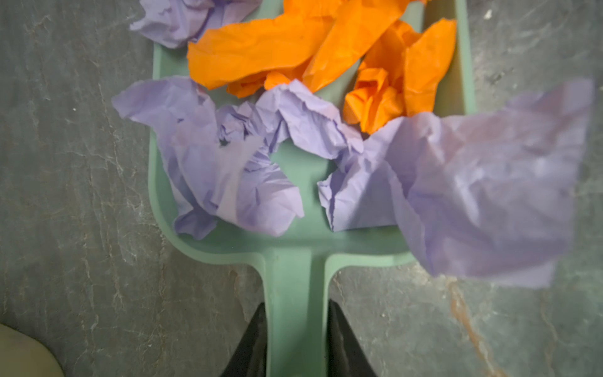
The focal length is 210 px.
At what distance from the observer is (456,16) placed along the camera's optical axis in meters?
0.085

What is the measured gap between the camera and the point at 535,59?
9.5cm

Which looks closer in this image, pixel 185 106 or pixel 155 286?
pixel 185 106

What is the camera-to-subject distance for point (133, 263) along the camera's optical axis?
0.456 feet

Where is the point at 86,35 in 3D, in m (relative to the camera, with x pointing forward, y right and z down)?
(0.135, -0.136, -0.093)

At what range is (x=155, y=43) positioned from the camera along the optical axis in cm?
10.9

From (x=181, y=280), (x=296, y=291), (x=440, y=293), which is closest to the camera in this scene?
(x=296, y=291)

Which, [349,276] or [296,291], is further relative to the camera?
[349,276]

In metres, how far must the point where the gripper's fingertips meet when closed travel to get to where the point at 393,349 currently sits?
0.062

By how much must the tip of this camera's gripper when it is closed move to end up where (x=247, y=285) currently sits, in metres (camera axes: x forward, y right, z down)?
(0.032, -0.030, 0.002)

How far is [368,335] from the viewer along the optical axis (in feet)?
0.379

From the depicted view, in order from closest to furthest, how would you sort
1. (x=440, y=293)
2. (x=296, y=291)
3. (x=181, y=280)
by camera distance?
(x=296, y=291) < (x=440, y=293) < (x=181, y=280)

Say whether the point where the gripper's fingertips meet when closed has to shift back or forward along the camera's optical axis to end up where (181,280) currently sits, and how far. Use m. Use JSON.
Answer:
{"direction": "forward", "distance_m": 0.039}

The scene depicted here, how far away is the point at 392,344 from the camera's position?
11.4 centimetres

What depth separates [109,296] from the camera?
0.472 ft

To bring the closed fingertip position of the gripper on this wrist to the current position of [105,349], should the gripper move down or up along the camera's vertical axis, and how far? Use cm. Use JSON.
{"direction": "down", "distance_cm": 5.3}

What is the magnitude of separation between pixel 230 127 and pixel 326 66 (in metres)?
0.050

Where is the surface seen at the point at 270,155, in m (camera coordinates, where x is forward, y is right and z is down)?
(0.113, -0.016, -0.018)

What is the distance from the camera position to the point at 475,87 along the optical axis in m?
0.100

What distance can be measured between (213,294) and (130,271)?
0.198 feet

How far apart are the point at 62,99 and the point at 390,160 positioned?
21.0 cm

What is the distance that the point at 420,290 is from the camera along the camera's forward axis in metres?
0.110

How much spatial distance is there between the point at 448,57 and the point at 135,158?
0.173m

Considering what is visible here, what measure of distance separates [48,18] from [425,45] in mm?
227

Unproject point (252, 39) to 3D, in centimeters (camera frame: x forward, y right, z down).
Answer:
(9.3, -2.1, -6.3)

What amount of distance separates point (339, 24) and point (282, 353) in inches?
4.51

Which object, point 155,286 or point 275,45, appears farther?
point 155,286
